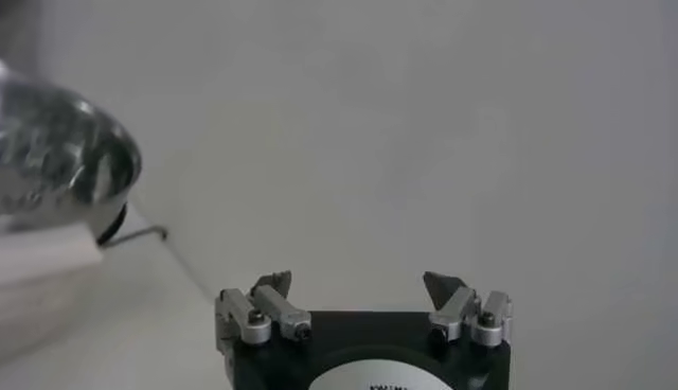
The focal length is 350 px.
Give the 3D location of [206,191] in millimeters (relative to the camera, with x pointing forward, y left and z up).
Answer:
(618, 244, 9)

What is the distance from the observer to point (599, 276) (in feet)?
1.040

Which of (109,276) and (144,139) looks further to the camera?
(144,139)

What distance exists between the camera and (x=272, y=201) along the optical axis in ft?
1.758

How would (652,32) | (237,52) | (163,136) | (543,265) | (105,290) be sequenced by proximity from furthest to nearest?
(163,136)
(237,52)
(105,290)
(543,265)
(652,32)

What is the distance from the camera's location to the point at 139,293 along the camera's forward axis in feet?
1.657

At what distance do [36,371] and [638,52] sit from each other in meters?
0.662

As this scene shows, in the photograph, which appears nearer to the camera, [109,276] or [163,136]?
[109,276]

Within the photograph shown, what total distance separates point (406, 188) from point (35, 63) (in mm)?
942

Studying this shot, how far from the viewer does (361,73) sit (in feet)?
1.426

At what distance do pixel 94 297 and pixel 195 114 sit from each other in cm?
32.8

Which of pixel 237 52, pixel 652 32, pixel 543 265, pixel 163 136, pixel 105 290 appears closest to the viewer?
pixel 652 32

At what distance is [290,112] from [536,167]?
1.069 ft

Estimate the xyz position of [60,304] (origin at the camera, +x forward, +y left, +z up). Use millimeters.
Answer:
(414, 340, -130)

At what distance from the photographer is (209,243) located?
622 millimetres

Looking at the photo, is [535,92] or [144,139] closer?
[535,92]

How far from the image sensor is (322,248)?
49.3cm

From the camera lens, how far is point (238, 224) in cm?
58.0

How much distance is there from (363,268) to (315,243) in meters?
0.084

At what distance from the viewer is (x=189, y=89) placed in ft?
2.033

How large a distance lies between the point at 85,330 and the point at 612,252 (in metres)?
0.589

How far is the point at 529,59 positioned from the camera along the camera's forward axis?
332mm

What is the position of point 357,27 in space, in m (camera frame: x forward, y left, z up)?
(0.432, -0.018, 0.212)
